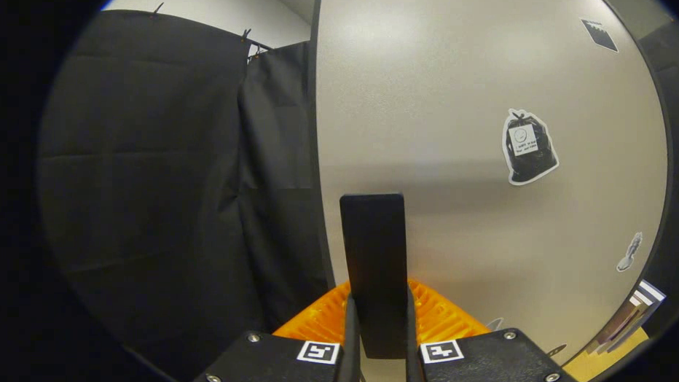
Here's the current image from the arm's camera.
camera range to the pale grey cabinet door at (468,76) (inches): 4.6
depth reading for the black bag-shaped sticker at (530,147) (inches): 4.3
est. distance the black bag-shaped sticker at (530,147) to the pale grey cabinet door at (468,76) (inches): 2.6
closer: the surface at (414,171) or the surface at (263,141): surface at (414,171)
depth to the surface at (519,170) (inches): 4.5
3D distance between the surface at (414,171) and the surface at (543,45) (inches): 5.9
